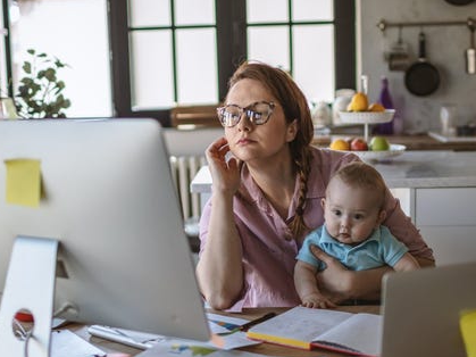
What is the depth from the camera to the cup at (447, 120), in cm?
455.5
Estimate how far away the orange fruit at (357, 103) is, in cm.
325.8
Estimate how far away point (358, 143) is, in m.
3.225
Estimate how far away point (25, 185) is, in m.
1.161
